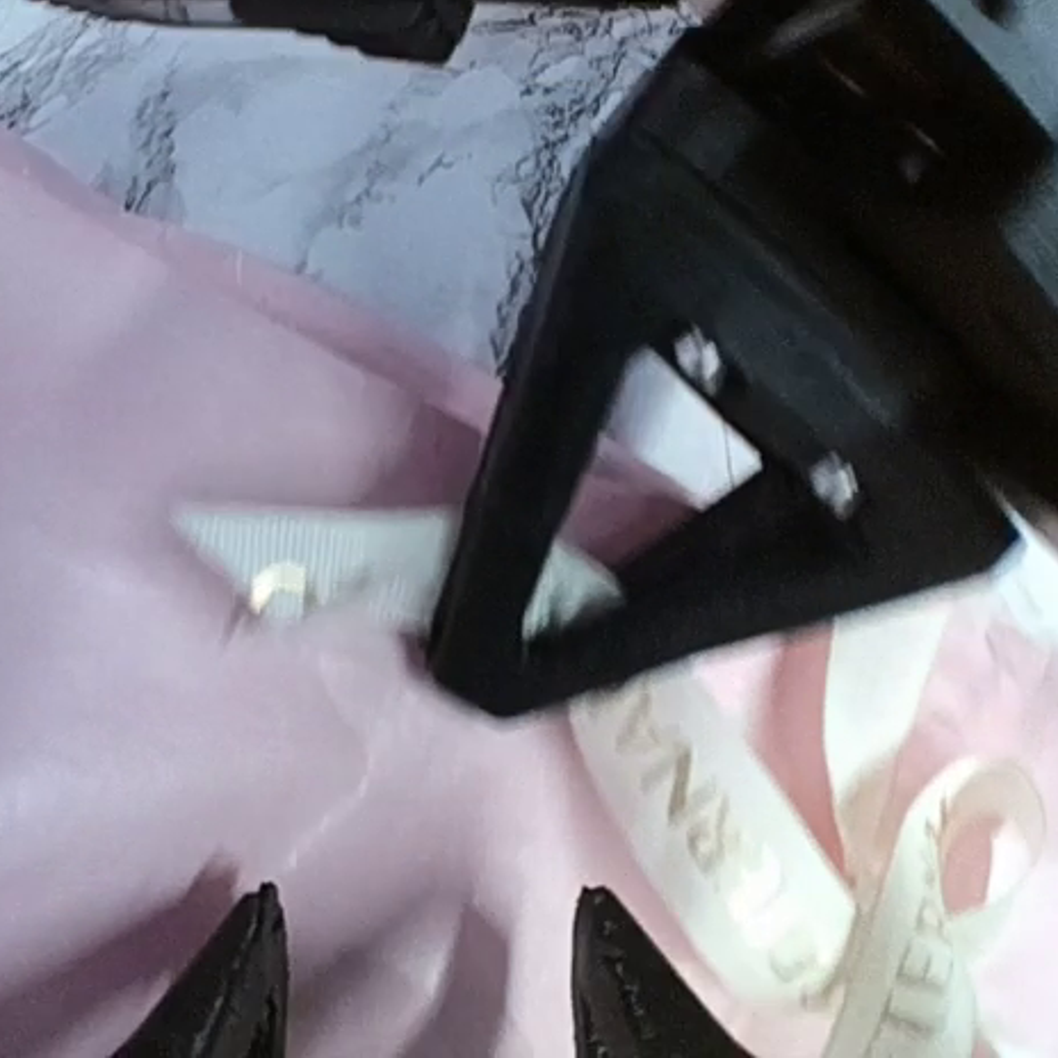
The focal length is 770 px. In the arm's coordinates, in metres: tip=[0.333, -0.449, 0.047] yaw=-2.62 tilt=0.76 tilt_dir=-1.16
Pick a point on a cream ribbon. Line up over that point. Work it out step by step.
Cream ribbon: pixel (733, 869)
Spot straight below the gripper: (418, 907)
Gap right in the picture ≈ 0.044 m
Gap up in the picture ≈ 0.005 m
Picture right, in the arm's axes = (cos(yaw), sin(yaw)) = (cos(-2.62), sin(-2.62)) = (-0.867, -0.498)
Picture up, in the arm's axes = (-sin(yaw), cos(yaw)) = (0.498, -0.867)
Move = gap right × picture right + gap up × picture up = 0.044 × (-0.867, -0.498) + 0.005 × (0.498, -0.867) = (-0.036, -0.026) m
Goal = tip + move = (0.333, -0.449) + (-0.036, -0.026) = (0.297, -0.475) m
Length of the move = √((-0.036)² + (-0.026)²) = 0.044 m
Already lined up (within 0.02 m)? 0.044 ≥ 0.02, so no
